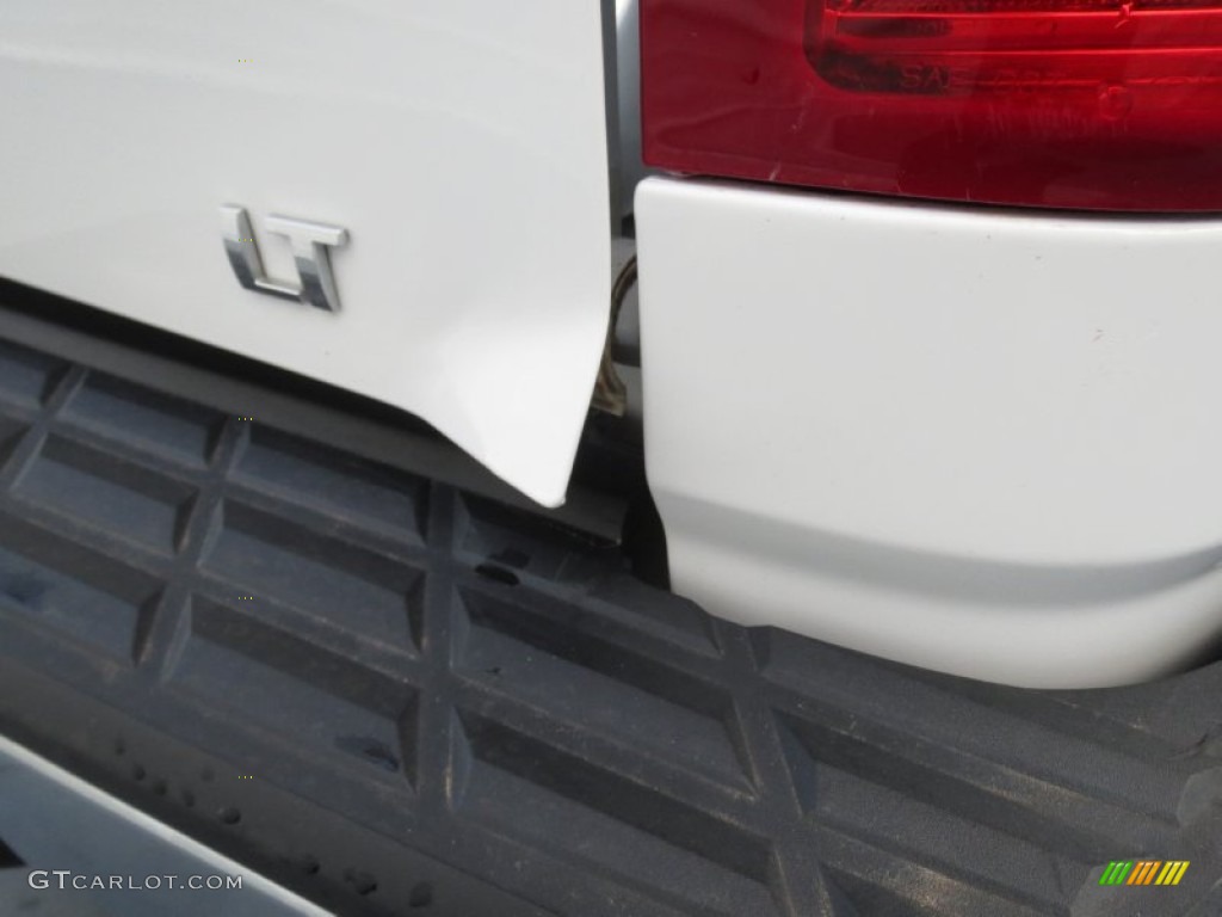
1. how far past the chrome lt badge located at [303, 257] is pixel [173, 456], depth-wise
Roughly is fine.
It's 201 mm deeper.
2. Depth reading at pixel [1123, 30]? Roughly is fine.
I'd estimate 562 mm.
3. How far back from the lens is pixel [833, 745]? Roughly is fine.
Looks like 777 mm.
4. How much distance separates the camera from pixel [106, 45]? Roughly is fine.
Roughly 783 mm from the viewpoint.
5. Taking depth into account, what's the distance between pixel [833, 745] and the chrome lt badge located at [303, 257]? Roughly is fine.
approx 406 mm
